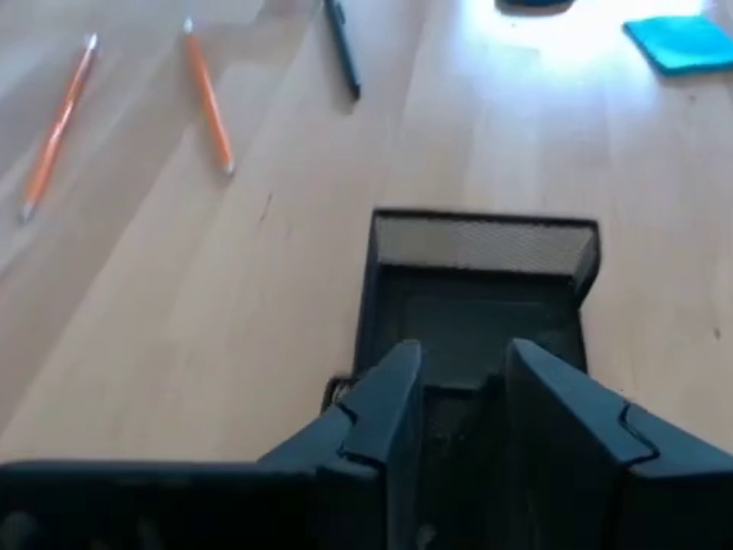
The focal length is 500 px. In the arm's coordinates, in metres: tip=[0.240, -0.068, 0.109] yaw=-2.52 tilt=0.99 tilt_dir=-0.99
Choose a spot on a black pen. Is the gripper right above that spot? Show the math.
Black pen: pixel (339, 45)
Going straight down, the gripper lands at: (415, 495)
Error right in the picture ≈ -0.058 m
Error up in the picture ≈ 0.328 m
Picture right, in the arm's axes = (cos(yaw), sin(yaw)) = (cos(-2.52), sin(-2.52)) = (-0.813, -0.582)
Picture up, in the arm's axes = (-sin(yaw), cos(yaw)) = (0.582, -0.813)
Move = error right * picture right + error up * picture up = -0.058 * (-0.813, -0.582) + 0.328 * (0.582, -0.813) = (0.238, -0.233) m
Goal = tip + move = (0.240, -0.068) + (0.238, -0.233) = (0.478, -0.301) m
Length of the move = sqrt(0.238^2 + (-0.233)^2) = 0.333 m
Lined up (within 0.02 m)? 0.333 >= 0.02, so no
